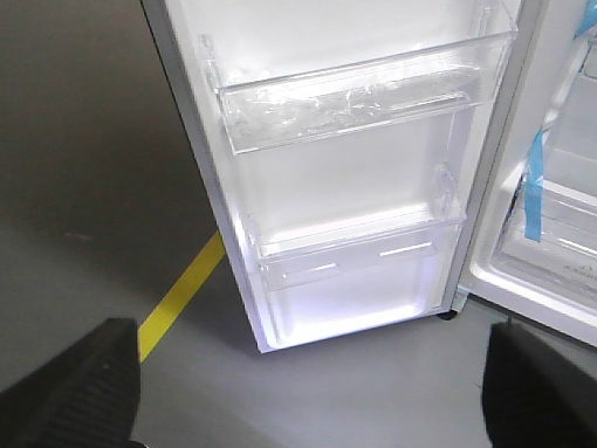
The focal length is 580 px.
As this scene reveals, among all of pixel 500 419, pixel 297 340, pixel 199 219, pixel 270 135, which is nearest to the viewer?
pixel 500 419

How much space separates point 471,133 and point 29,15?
175.0 centimetres

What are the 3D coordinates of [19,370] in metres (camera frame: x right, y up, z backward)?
(-0.548, -0.289, -1.180)

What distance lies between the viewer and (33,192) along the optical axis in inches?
57.67

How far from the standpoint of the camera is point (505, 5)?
513mm

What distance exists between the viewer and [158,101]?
1.636 metres

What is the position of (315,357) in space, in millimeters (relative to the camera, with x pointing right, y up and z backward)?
(35, -266, -1159)

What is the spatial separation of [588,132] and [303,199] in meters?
0.708

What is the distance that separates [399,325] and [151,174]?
2.390 ft

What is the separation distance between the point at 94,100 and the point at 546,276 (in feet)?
4.152

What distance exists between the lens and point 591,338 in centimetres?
105.9

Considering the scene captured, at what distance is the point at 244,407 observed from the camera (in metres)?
1.111

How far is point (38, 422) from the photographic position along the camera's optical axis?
0.267 feet

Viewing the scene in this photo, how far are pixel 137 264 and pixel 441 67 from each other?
93.5cm

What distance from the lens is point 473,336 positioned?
1.156 m

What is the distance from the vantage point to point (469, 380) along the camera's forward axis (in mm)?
1105

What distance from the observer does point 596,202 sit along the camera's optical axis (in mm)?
889

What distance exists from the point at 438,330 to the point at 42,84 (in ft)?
4.307

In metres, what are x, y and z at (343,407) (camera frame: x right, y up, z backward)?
(0.085, -0.344, -1.091)

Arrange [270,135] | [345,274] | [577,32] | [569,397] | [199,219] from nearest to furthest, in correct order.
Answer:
[569,397]
[270,135]
[577,32]
[345,274]
[199,219]

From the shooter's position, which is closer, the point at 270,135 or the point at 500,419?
the point at 500,419

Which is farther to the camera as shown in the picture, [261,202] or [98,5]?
[98,5]

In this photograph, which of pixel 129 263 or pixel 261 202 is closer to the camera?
pixel 261 202
